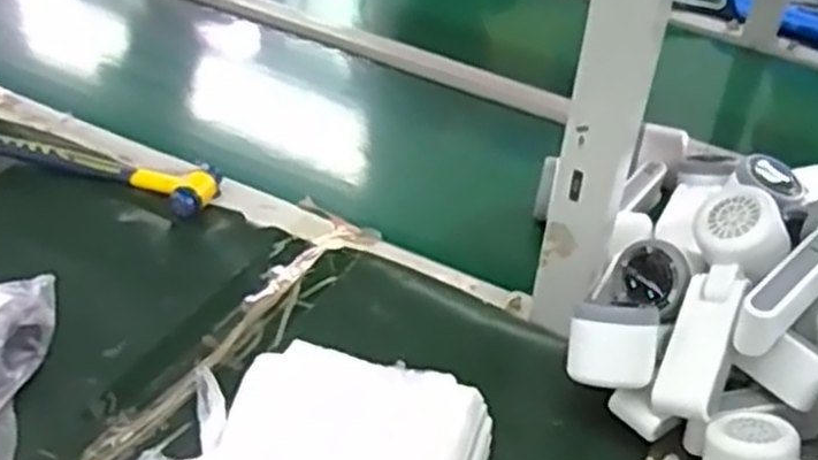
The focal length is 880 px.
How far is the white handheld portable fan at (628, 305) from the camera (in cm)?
61.1
